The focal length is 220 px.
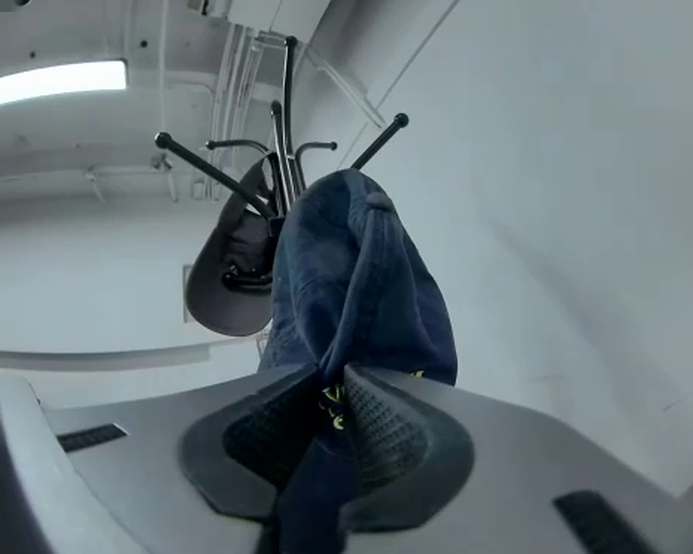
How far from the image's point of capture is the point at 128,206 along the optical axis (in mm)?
1784

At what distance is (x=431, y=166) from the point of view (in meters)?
0.721

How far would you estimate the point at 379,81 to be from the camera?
2.765 ft

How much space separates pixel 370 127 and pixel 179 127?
1.777 m

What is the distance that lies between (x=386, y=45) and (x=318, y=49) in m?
0.771

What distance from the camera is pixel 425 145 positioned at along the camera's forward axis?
0.724m

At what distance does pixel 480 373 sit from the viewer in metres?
0.646

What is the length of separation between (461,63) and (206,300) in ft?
3.257

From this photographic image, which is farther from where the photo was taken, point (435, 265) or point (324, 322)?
point (435, 265)

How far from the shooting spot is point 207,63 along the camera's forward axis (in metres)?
1.081

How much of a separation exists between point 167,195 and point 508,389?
314.3cm

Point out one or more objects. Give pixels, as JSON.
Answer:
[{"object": "hanging navy cloth", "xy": [356, 270]}]

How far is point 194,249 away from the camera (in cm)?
201.0

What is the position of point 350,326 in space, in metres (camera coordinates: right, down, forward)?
(0.002, 0.024, 0.109)

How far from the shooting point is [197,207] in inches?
84.10

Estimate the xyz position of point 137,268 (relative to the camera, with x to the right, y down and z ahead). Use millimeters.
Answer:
(-2038, -27, 1709)

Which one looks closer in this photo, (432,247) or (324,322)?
(324,322)

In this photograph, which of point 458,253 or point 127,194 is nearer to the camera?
point 458,253
